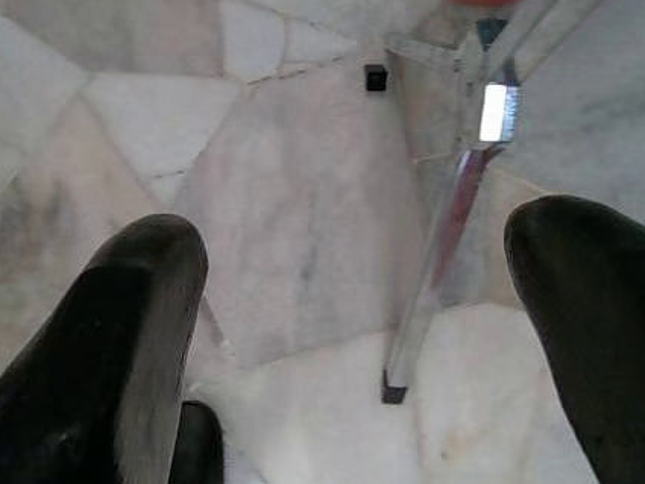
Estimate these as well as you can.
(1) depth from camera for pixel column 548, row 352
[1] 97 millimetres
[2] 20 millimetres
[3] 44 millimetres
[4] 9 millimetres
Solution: [1] 97 millimetres
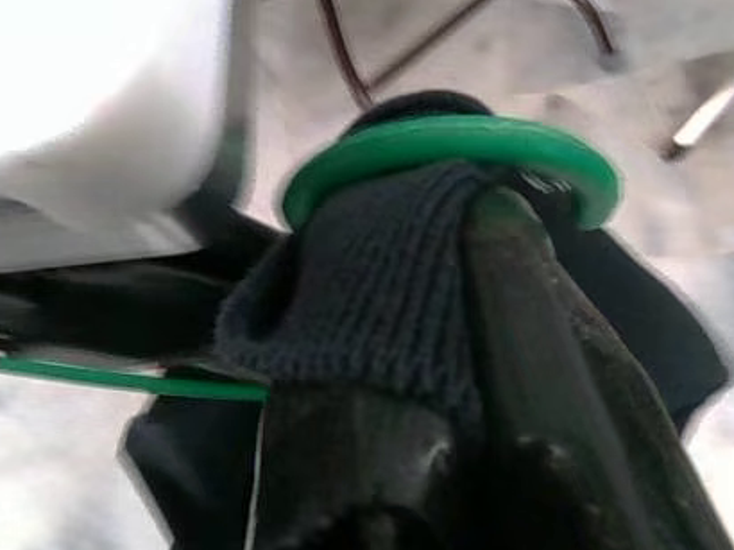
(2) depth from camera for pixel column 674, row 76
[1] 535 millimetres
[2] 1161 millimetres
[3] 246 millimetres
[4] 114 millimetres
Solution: [2] 1161 millimetres
